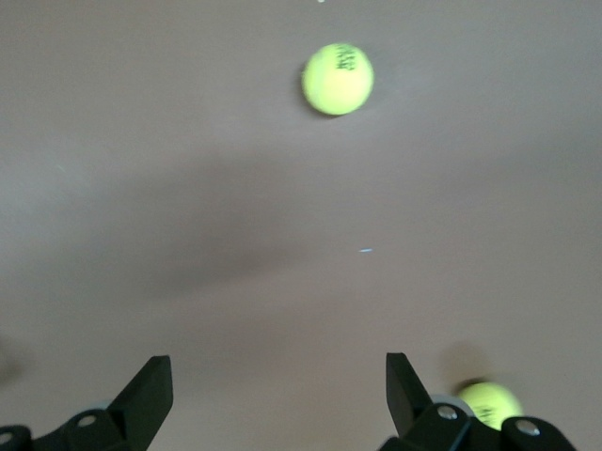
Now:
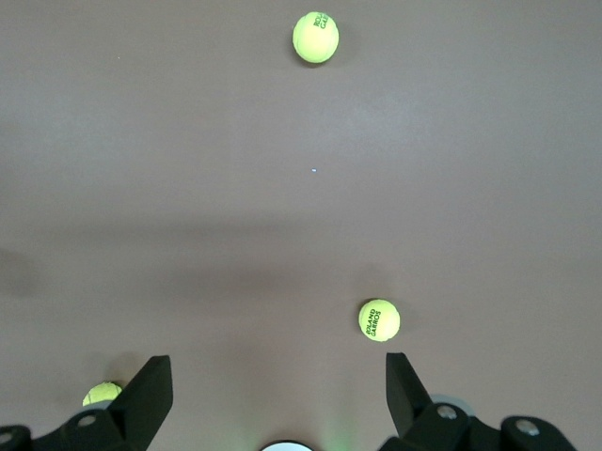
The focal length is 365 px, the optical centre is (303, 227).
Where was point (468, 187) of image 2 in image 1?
[567, 221]
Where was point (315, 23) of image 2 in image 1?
[338, 65]
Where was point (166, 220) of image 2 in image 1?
[186, 358]
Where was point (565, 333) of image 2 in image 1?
out of view
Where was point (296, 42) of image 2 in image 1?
[312, 95]
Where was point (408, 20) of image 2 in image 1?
[455, 20]
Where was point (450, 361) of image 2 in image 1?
[572, 424]
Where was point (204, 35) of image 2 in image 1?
[172, 108]
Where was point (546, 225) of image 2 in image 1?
out of view
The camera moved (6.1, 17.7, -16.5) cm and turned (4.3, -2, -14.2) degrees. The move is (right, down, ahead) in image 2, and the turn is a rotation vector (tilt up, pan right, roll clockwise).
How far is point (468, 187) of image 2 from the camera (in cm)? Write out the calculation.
In image 1: (567, 221)
Lens distortion: small
With the camera's turn undone = (567, 221) rotated by (-4.3, 2, 14.2) degrees = (579, 317)
Parallax in y = 317 - 187 = 130 px
Pixels from centre = 317 - 227 = 90 px
Depth = (focal length · move down - pixels from centre · move ahead) / parallax = (365 · 17.7 - 90 · (-16.5)) / 130 = (6460.5 - (-1485)) / 130 = 7945.5 / 130 = 61.1 cm
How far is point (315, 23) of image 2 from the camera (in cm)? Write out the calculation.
In image 1: (338, 65)
Lens distortion: small
With the camera's turn undone = (338, 65) rotated by (-4.3, 2, 14.2) degrees = (384, 110)
Parallax in y = 110 - 23 = 87 px
Pixels from centre = 110 - 227 = -117 px
Depth = (focal length · move down - pixels from centre · move ahead) / parallax = (365 · 17.7 - (-117) · (-16.5)) / 87 = (6460.5 - 1930.5) / 87 = 4530 / 87 = 52.1 cm
